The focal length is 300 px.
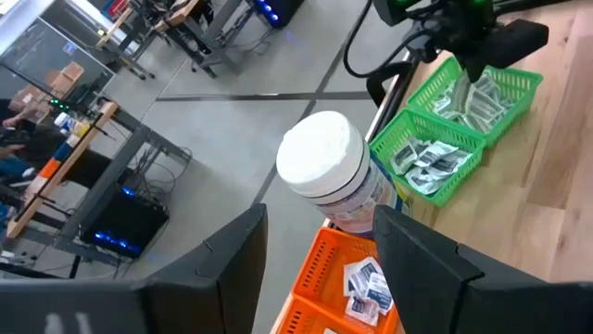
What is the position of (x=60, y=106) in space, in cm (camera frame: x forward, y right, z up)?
(250.0, -200.3, 53.3)

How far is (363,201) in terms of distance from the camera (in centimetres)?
36.0

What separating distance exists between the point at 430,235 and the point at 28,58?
19.433 ft

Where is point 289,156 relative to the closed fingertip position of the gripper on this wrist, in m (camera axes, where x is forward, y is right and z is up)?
(0.255, -0.021, 0.035)

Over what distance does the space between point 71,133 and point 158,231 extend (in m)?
1.069

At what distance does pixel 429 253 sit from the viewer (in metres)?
0.071

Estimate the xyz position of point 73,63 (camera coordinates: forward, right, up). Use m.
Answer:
(4.588, -3.476, 1.637)

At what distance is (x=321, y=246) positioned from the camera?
47.9 cm

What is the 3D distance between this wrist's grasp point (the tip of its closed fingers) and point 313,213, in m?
1.620

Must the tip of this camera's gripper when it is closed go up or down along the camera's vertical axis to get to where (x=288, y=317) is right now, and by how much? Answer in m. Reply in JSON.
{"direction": "down", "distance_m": 0.194}

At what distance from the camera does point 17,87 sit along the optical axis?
12.960ft

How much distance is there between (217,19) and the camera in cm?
323.7

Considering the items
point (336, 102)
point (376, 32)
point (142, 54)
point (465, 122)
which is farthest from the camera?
point (142, 54)

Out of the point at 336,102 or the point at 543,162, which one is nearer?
the point at 543,162

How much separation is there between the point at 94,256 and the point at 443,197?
3.011 meters

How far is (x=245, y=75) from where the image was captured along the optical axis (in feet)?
11.003

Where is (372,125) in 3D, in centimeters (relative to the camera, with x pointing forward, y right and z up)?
(58.5, 14.5, 8.5)

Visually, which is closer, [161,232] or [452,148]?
[452,148]

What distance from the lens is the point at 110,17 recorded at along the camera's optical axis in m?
4.815

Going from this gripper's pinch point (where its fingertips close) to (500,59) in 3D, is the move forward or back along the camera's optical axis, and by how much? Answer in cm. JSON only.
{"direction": "forward", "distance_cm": 22.6}

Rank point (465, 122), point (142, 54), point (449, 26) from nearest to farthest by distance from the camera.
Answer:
1. point (449, 26)
2. point (465, 122)
3. point (142, 54)

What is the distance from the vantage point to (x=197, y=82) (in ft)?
13.678

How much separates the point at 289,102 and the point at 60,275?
2.959 metres

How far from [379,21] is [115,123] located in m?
2.566

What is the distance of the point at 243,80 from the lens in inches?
130.45

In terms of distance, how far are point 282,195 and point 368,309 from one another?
5.102ft

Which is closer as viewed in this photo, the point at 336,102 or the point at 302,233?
the point at 302,233
